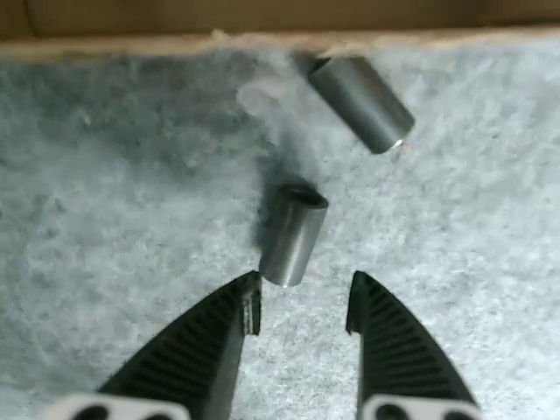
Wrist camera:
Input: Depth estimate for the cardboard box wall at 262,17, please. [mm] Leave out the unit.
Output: 123
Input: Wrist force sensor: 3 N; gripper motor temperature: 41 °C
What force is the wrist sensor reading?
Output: 3 N
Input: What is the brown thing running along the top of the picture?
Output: It looks like the edge of a piece of cardboard, probably the side of a box.
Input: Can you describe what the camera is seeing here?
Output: Two short, dark grey metallic tubes lie on a mottled grey surface. A brown cardboard edge runs across the top of the view, and the two dark fingers of an open gripper reach in from the bottom.
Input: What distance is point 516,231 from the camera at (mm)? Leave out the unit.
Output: 151
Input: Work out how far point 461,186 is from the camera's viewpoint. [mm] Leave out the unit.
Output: 144
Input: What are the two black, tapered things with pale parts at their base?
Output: They are the fingers of the gripper.
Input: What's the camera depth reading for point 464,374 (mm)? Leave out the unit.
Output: 181
